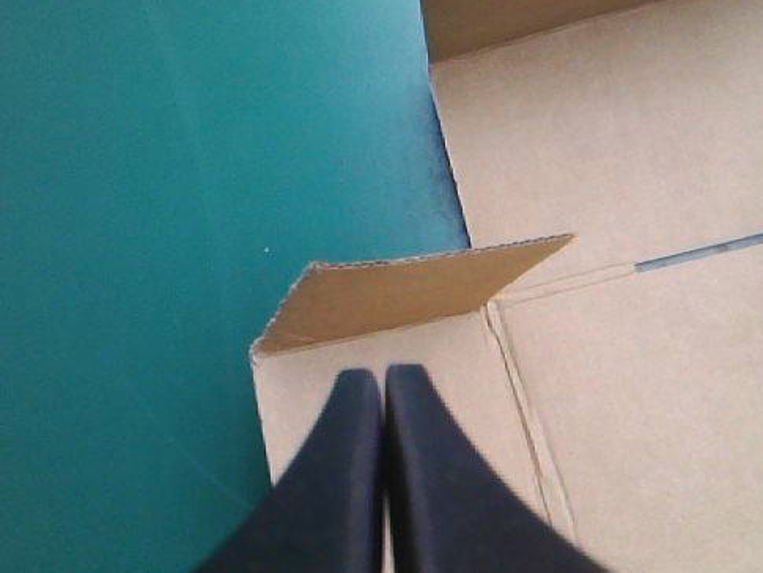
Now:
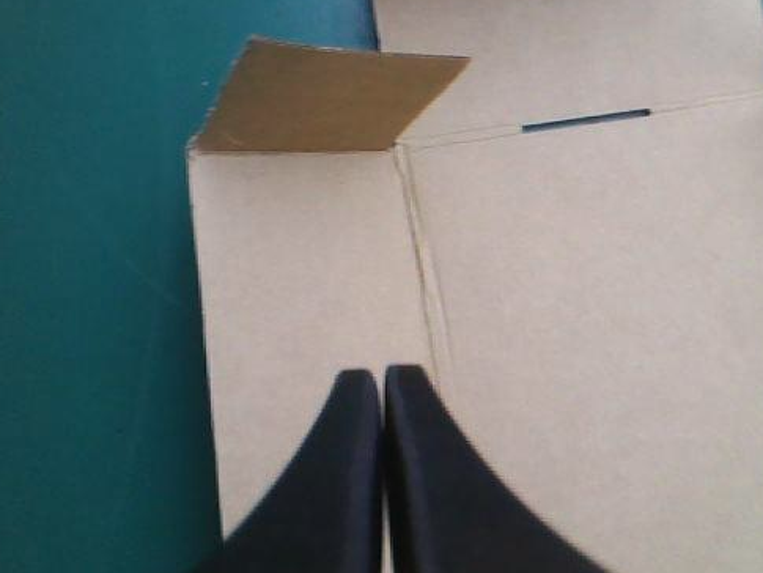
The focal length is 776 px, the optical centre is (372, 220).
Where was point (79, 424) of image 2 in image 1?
out of view
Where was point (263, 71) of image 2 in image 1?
[323, 288]
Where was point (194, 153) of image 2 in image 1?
[258, 357]
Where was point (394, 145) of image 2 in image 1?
[484, 304]
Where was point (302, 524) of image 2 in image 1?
on the gripper
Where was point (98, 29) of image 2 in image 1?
[150, 200]
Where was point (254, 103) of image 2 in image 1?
[317, 309]
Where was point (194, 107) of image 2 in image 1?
[258, 277]
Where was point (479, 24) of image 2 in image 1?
[569, 149]
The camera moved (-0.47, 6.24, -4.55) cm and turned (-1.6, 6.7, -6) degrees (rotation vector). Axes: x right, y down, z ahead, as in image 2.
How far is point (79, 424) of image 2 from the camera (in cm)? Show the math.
Same point in image 1: out of view, so can't triangulate
Depth ≈ 35.5 cm
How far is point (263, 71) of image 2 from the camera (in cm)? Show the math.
Same point in image 1: (323, 288)
Lens distortion: small
With the camera's turn undone = (323, 288) rotated by (1.6, -6.7, 6) degrees = (225, 257)
Shift in y = 257 − 71 = 186 px
Pixels from centre = 257 − 220 = 37 px
Depth = (focal length × move down − pixels from centre × move ahead) / shift = (776 × 6.24 − 37 × (-4.55)) / 186 = (4842.24 − (-168.35)) / 186 = 5010.59 / 186 = 26.9 cm
